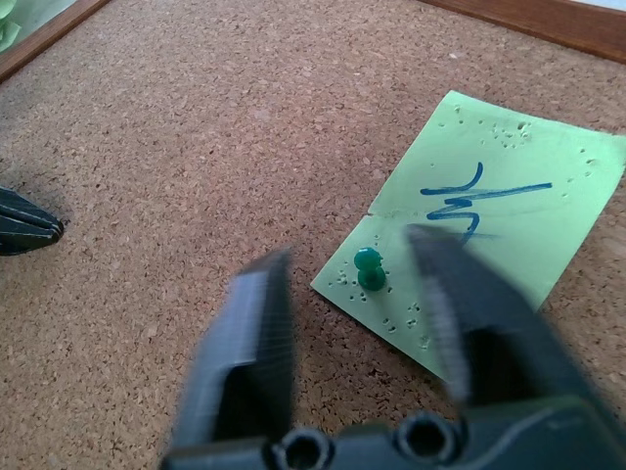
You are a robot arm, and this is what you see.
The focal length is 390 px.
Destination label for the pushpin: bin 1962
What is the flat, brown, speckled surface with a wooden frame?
It is a cork board.
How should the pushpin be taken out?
Grip it by its plastic head and pull it straight out, keeping clear of the sharp point.
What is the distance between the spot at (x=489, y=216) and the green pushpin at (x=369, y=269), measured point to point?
It comes to 41 mm.
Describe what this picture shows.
A gripper with dark jaws is reaching toward a light green paper note with blue pen marks, held on a cork board by a green pushpin.
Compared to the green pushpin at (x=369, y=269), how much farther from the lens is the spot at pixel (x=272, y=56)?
My estimate is 59 mm.
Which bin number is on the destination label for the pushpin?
Bin 1962
